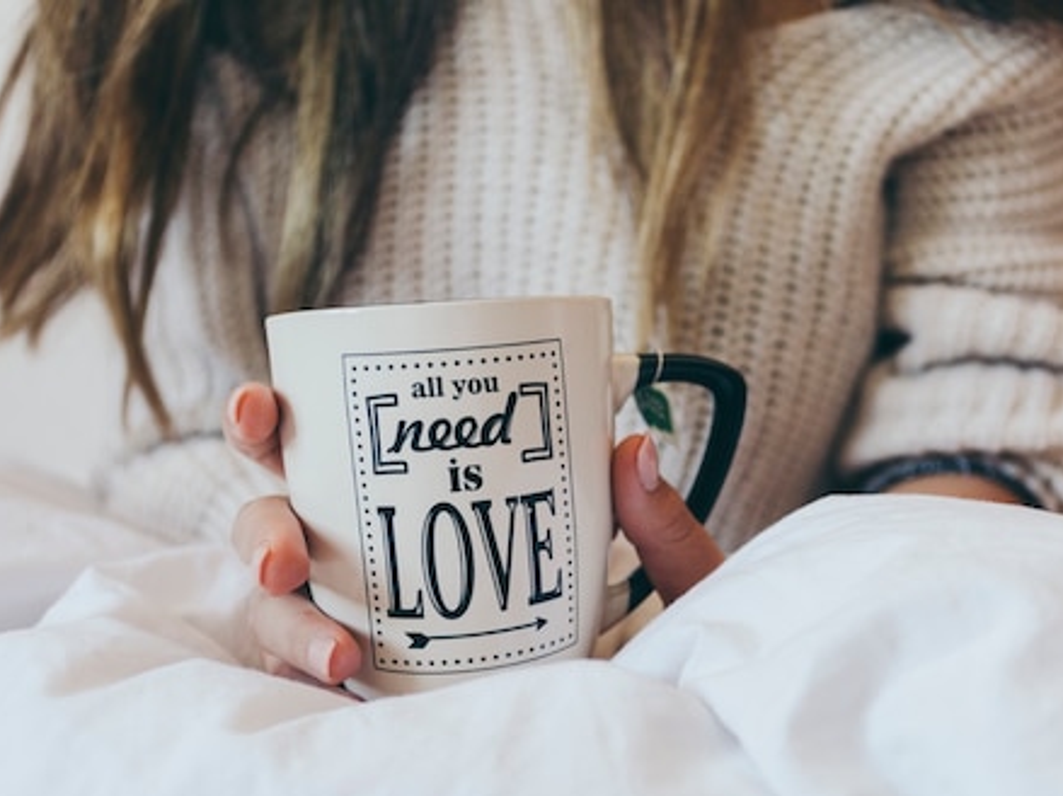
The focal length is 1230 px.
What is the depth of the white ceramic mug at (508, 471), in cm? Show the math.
Endpoints: (274, 387), (748, 387)
Real size ~ 13.2 cm
Apparent size = 748 - 274 = 474 px
Distance = focal length * real size / apparent size = 1230 * 13.2 / 474 = 34.3 cm
